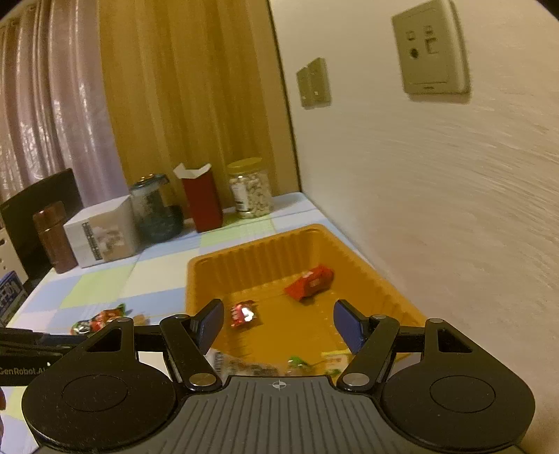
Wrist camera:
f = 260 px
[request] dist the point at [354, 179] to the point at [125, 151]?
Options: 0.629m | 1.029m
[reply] 0.629m
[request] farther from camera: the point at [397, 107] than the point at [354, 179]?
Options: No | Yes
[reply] No
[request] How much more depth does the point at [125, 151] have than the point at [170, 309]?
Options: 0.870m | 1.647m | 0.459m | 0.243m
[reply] 0.243m
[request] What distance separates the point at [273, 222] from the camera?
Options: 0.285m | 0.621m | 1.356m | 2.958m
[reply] 0.621m
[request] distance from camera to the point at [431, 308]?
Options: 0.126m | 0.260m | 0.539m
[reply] 0.260m
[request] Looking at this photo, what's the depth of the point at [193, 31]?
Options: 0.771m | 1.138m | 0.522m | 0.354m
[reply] 0.522m
